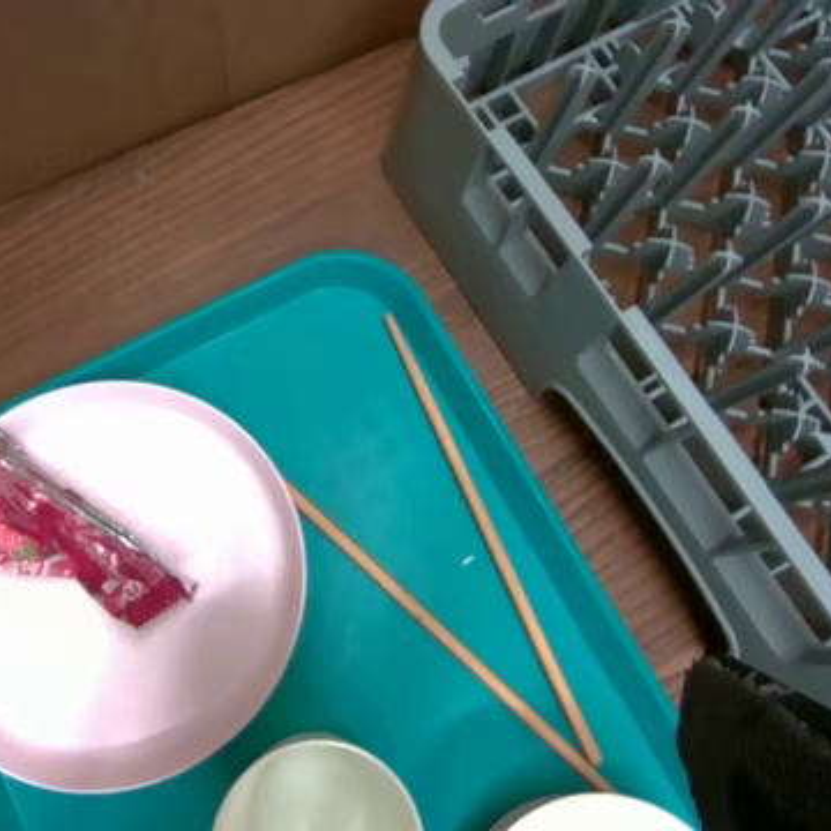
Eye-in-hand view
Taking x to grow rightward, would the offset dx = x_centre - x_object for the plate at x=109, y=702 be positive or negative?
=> positive
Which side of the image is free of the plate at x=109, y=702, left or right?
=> right
